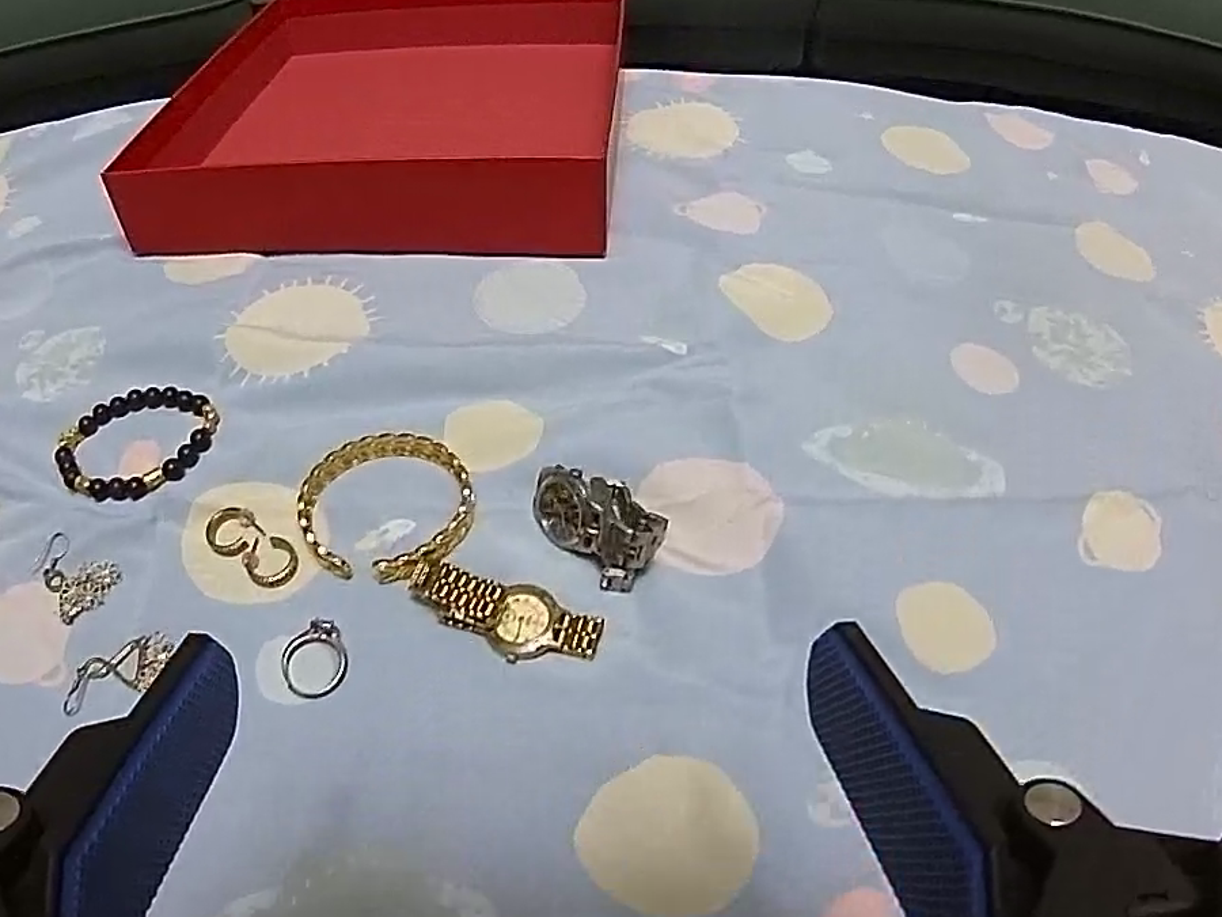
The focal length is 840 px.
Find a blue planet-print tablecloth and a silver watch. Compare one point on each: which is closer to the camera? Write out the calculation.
Blue planet-print tablecloth: at (919, 366), depth ~ 29.9 cm
Silver watch: at (599, 523), depth ~ 25.2 cm
Compare the depths: 25.2 < 29.9
Answer: silver watch
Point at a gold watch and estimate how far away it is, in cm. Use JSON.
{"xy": [513, 605], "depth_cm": 24.2}
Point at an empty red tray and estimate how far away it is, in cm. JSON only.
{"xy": [376, 201], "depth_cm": 35.2}
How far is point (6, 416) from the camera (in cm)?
32.4
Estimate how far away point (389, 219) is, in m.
0.358
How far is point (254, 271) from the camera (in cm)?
37.4
